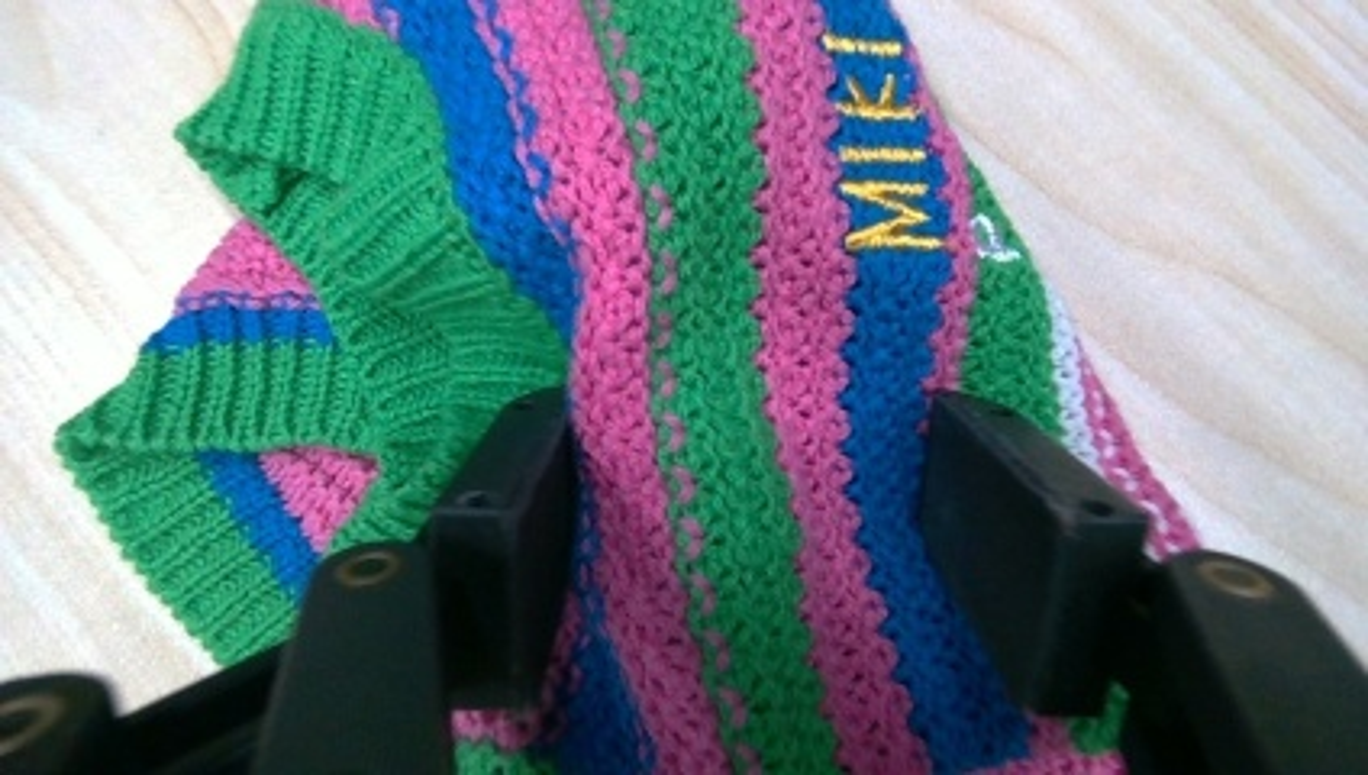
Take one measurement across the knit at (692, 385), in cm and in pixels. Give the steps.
True span ≈ 13.4 cm
Edge pixels: (120, 385), (1098, 385)
Span in pixels = 1098 - 120 = 978 px
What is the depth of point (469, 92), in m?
0.086
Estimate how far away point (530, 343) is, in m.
0.092
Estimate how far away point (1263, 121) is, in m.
0.120
